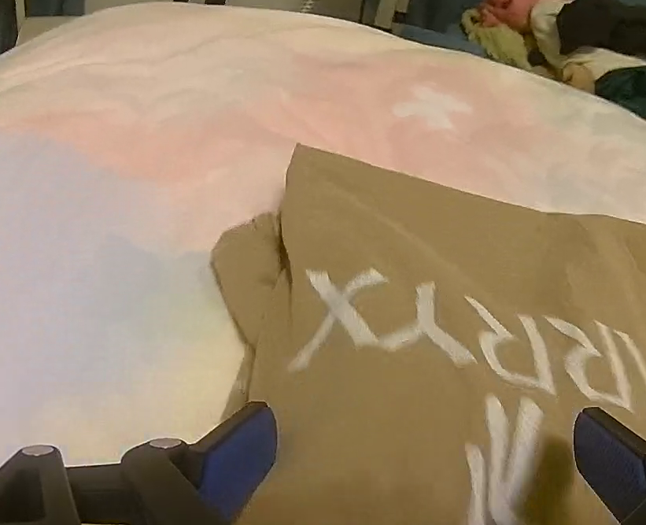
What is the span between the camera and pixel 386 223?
264mm

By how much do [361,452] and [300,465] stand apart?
0.019 meters

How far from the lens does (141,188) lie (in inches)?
11.77

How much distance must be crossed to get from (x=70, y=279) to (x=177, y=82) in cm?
21.2

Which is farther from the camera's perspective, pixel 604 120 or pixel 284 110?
pixel 604 120

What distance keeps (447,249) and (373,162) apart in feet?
0.408

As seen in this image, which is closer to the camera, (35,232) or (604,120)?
(35,232)

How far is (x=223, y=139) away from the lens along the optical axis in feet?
1.151

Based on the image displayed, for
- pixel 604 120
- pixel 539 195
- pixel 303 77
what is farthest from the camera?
pixel 604 120

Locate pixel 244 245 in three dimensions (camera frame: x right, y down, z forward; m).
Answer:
(-0.035, -0.007, 0.263)

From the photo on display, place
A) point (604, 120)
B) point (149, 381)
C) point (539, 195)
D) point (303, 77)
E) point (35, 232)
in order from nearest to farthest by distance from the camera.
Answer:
point (149, 381) → point (35, 232) → point (539, 195) → point (303, 77) → point (604, 120)

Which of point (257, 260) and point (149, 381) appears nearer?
point (149, 381)

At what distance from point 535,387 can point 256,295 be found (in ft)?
0.381

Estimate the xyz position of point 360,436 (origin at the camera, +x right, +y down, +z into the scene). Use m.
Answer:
(0.010, 0.052, 0.171)

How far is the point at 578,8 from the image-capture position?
1.070 meters

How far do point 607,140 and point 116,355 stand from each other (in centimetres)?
46.1

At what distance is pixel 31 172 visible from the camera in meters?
0.288

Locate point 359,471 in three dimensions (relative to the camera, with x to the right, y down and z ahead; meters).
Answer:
(0.009, 0.060, 0.163)

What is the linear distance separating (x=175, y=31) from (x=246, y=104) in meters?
0.149

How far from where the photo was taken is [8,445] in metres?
0.171

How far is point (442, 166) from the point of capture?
38.6cm

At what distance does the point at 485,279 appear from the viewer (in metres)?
0.251

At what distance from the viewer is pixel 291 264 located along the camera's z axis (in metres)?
0.234
